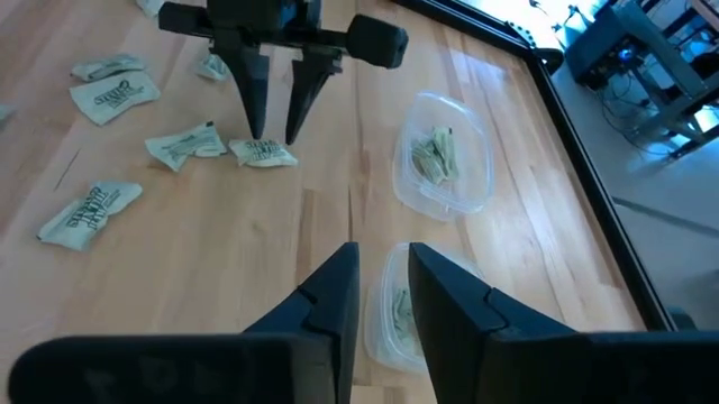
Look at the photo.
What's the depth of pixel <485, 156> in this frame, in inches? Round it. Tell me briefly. Pixel <485, 156> has a depth from the camera of 18 inches.
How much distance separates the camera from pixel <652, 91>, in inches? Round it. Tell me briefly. Along the camera's viewing axis, pixel <652, 91> is 121 inches out.
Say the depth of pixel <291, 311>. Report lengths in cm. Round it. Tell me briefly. The distance between the lens and pixel <291, 311> is 7 centimetres.
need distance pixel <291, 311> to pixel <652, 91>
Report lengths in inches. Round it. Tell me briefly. Between pixel <291, 311> and pixel <652, 91>, the distance is 158 inches.
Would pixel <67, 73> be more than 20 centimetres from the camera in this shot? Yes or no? yes
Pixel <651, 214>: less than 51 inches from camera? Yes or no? no
